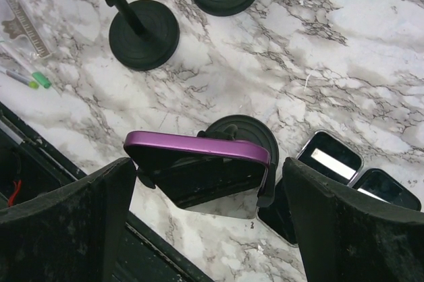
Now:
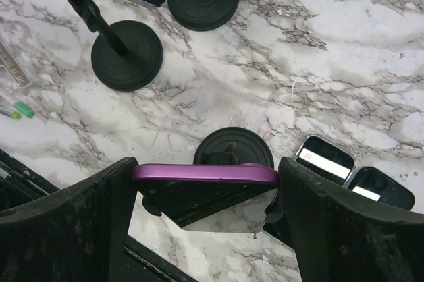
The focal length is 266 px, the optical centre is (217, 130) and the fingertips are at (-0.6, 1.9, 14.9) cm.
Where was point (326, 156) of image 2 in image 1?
[333, 154]
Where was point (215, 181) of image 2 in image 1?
[205, 154]
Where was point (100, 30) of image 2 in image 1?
[118, 5]
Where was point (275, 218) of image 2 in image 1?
[266, 203]
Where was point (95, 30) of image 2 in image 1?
[112, 5]
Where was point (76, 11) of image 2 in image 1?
out of view
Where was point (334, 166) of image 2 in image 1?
[340, 165]
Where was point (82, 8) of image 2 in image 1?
out of view
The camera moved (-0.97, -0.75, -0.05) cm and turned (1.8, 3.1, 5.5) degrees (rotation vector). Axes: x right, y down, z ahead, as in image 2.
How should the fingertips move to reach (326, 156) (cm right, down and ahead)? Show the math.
Same point in image 1: (333, 154)
Lens distortion: small
With the camera's turn undone = (333, 154) rotated by (-1.8, -3.1, -5.5) degrees = (319, 151)
Disparity in x = 319 - 326 = -7 px, too small to triangulate
Depth ~ 35.4 cm
Right of the camera ~ 14.6 cm
Down from the camera ~ 3.6 cm
Offset = (right, down, depth) - fingertips = (14.6, 3.6, 35.4) - (-0.6, 1.9, 14.9) = (15.2, 1.7, 20.5) cm
Would the fingertips close on that exact spot? no
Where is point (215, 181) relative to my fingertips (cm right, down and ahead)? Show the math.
Same point in image 1: (205, 154)
Lens distortion: small
With the camera's turn undone = (205, 154) rotated by (-1.8, -3.1, -5.5) degrees = (193, 164)
Disparity in x = 193 - 215 = -22 px
Pixels from centre = 193 - 217 = -24 px
Depth = (focal length * move right - pixels from centre * move ahead) / disparity = (266 * (-0.97) - (-24) * (-0.05)) / (-22) = (-258.02 - 1.2) / (-22) = -259.22 / (-22) = 11.8 cm
Right of the camera = (x - centre x) * depth / focal length = (215 - 217) * 11.8 / 266 = -0.1 cm
Down from the camera = (y - centre y) * depth / focal length = (181 - 130) * 11.8 / 266 = 2.3 cm
Offset = (right, down, depth) - fingertips = (-0.1, 2.3, 11.8) - (-0.6, 1.9, 14.9) = (0.5, 0.4, -3.1) cm
Would the fingertips close on that exact spot? no
